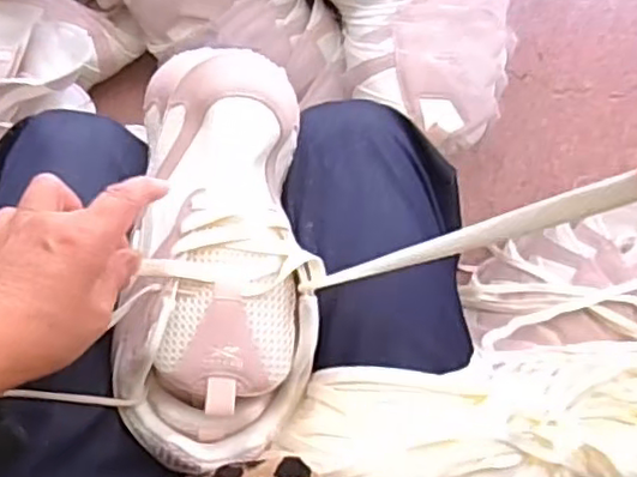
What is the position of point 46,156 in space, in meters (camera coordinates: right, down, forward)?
(-0.168, -0.051, 0.446)

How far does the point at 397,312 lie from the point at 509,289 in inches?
15.14

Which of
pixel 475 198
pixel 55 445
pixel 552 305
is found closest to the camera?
pixel 55 445

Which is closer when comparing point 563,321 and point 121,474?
point 121,474

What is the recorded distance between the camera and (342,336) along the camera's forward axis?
435mm

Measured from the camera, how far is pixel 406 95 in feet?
2.317

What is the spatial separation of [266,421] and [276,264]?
0.311ft

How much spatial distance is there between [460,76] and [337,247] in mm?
327

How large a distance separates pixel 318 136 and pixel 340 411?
0.178m

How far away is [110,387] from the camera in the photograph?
416 millimetres

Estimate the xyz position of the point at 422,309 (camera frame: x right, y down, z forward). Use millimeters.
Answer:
(59, 42, 444)

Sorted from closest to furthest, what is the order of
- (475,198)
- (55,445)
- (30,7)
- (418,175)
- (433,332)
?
(55,445)
(433,332)
(418,175)
(30,7)
(475,198)

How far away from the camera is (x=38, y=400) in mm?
386

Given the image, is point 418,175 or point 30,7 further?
point 30,7

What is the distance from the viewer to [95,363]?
41.3 cm

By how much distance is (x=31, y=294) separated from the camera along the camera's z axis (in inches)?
12.06

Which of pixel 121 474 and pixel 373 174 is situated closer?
pixel 121 474

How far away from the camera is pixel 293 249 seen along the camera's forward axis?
42.4cm

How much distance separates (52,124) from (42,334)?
19.9 cm

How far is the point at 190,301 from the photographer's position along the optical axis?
0.405m

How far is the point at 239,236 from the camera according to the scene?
1.375ft

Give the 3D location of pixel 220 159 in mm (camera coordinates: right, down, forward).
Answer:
(-57, -45, 426)

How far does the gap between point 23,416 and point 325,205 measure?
21.6cm
